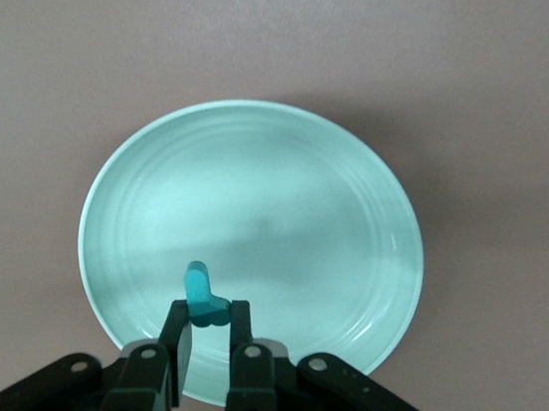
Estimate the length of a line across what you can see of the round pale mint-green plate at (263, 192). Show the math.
True size ≈ 18.8 cm
Opposite edges: (83, 212), (421, 248)
Size in the image = sqrt((421 - 83)^2 + (248 - 212)^2) = 340 px
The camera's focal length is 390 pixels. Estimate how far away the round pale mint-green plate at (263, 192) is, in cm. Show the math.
Distance from the camera = focal length * true size / size in the image = 390 * 18.8 / 340 = 21.6 cm
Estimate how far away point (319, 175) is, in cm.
21.7
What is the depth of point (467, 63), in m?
0.201
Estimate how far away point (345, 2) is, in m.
0.199
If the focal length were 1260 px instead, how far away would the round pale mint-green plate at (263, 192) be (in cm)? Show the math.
Distance from the camera = focal length * true size / size in the image = 1260 * 18.8 / 340 = 69.7 cm
